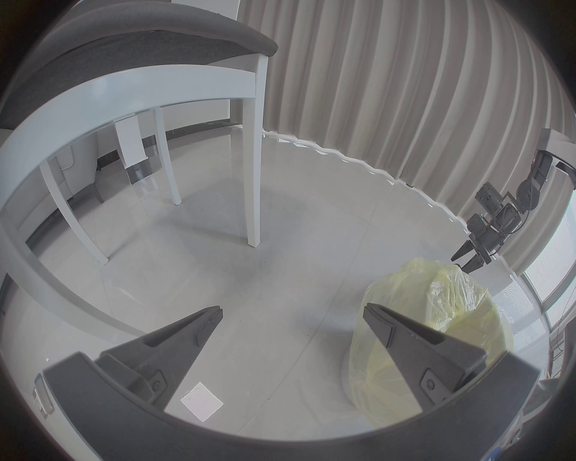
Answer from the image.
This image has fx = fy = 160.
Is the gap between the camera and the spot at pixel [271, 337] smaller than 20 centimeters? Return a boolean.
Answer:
False
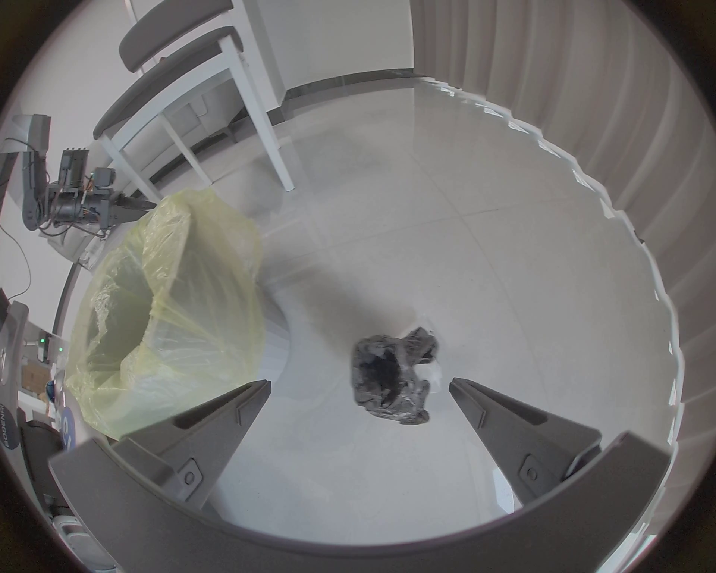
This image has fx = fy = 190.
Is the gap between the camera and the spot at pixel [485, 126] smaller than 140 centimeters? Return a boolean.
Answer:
True
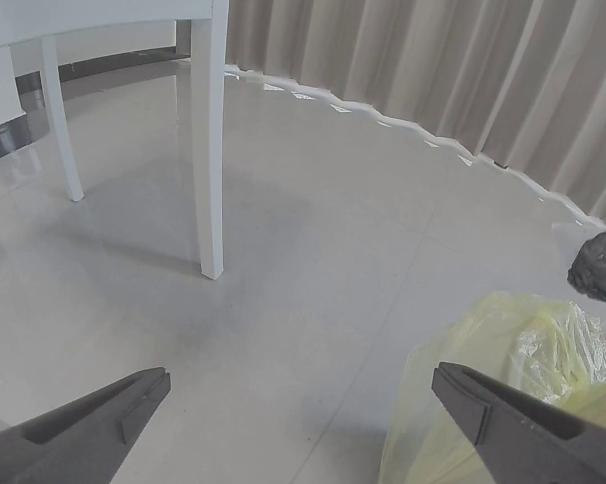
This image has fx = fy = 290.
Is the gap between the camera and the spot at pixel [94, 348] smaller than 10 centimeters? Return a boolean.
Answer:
False
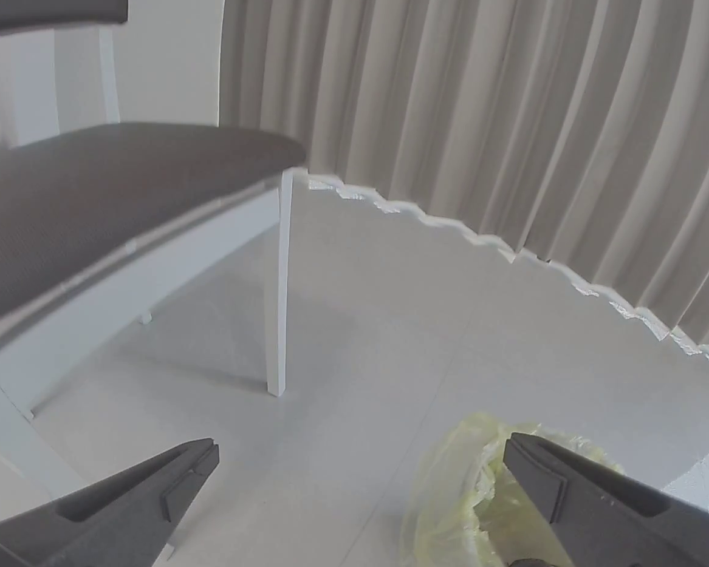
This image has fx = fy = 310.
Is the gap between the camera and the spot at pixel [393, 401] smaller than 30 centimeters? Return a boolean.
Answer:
False
